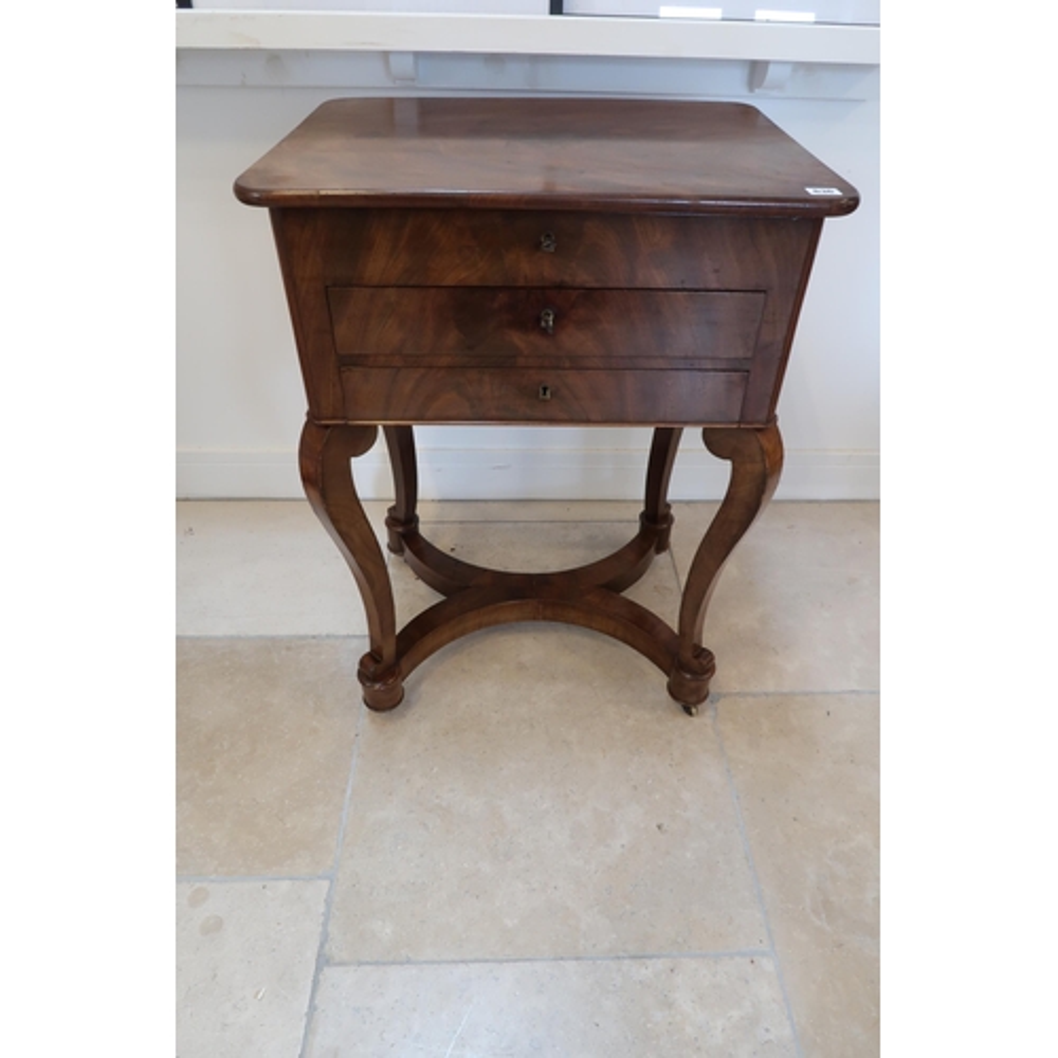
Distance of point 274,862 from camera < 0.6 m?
no
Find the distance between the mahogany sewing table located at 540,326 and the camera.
1.28 m
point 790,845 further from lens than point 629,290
yes
